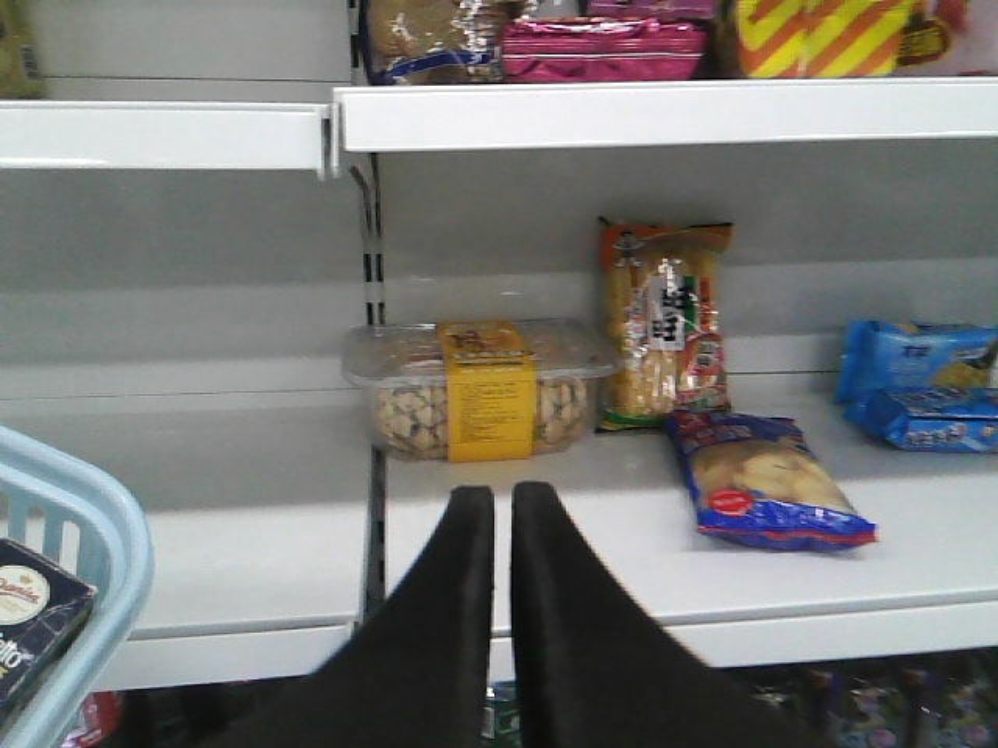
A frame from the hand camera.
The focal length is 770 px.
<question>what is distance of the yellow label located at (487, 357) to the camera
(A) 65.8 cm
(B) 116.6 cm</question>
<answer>(A) 65.8 cm</answer>
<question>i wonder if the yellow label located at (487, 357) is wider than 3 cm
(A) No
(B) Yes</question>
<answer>(B) Yes</answer>
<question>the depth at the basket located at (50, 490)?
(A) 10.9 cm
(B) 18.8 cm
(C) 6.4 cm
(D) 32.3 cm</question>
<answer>(D) 32.3 cm</answer>
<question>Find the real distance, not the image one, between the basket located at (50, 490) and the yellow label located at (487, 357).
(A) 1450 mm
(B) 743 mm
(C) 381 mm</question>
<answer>(C) 381 mm</answer>
